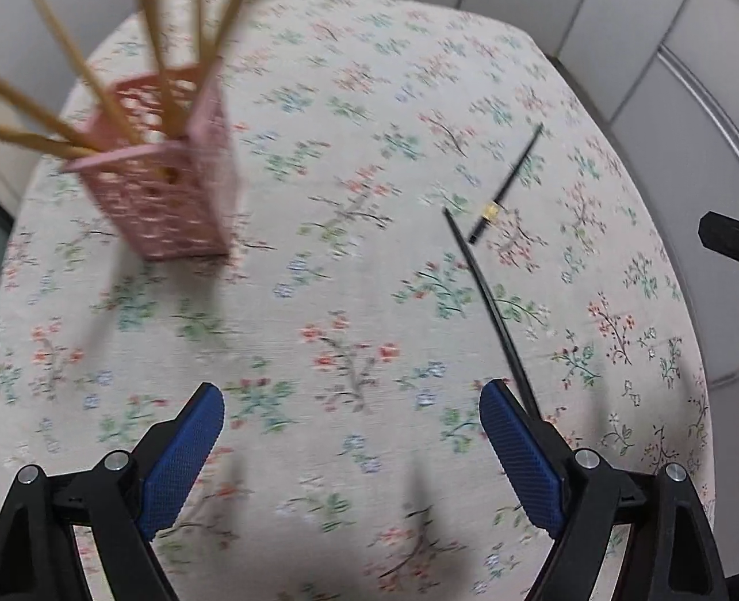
which one closer to camera, pixel (569,472) or the pink perforated holder at (168,181)?
Answer:
pixel (569,472)
Under 100 millimetres from the camera, pixel (244,389)?
Answer:
no
please estimate depth for pixel (549,88)
(Unit: mm) Roughly is fine.
Answer:
348
Next, the distance between pixel (466,345) and the pink perforated holder at (168,181). (Unit: mm) Roughly is fine.
Answer:
186
Nearer to camera: pixel (550,108), or pixel (466,345)?
Answer:
pixel (466,345)
Taking depth into account, what's the distance between pixel (569,472) and pixel (550,108) in mm? Roughly is fine.
Answer:
402
